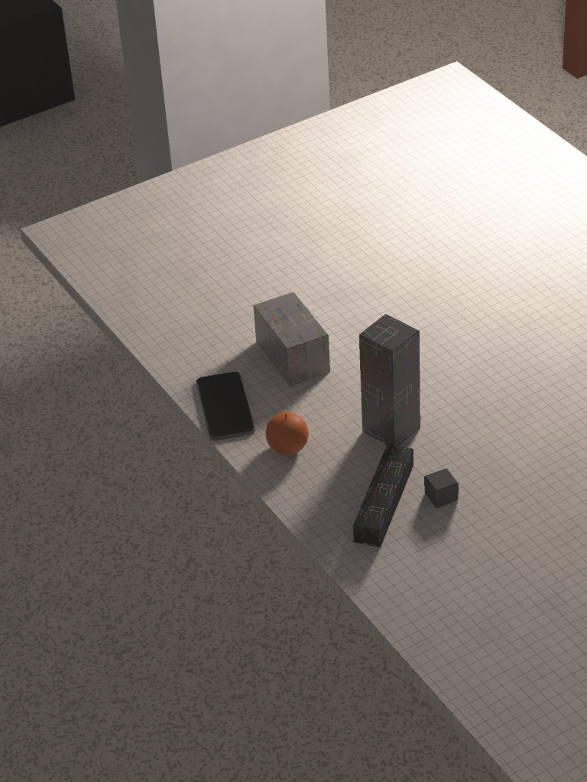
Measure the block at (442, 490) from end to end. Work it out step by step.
Real size ≈ 5.3 cm
Edges: (435, 472), (447, 504)
Size in pixels = √((447 - 435)² + (504 - 472)²) = 34 px
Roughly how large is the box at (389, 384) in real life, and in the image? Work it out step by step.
Real size ≈ 21.3 cm
Edges: (389, 315), (390, 444)
Size in pixels = √((390 - 389)² + (444 - 315)²) = 129 px
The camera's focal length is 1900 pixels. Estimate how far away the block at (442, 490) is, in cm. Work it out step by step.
Depth = focal length · real size / size in pixels = 1900 · 5.3 / 34 = 296.2 cm
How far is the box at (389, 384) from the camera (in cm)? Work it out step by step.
Depth = focal length · real size / size in pixels = 1900 · 21.3 / 129 = 313.7 cm
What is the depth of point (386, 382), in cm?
294.9
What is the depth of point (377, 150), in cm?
366.4
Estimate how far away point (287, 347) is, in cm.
310.5
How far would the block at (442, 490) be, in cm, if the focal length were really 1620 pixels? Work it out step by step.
Depth = focal length · real size / size in pixels = 1620 · 5.3 / 34 = 252.5 cm
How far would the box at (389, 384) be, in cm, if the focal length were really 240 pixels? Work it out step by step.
Depth = focal length · real size / size in pixels = 240 · 21.3 / 129 = 39.6 cm
